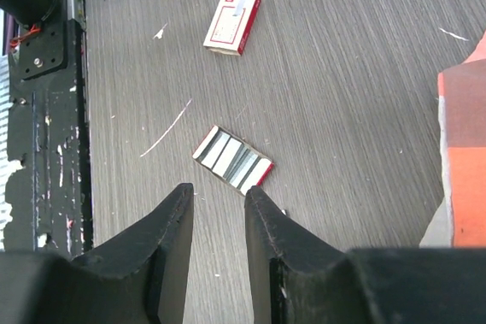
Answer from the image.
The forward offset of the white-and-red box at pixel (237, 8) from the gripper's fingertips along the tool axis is 10.7 in.
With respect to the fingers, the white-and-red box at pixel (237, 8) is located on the right.
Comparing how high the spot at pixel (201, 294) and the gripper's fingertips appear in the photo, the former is lower.
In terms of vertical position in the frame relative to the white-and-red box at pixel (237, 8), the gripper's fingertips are further down.
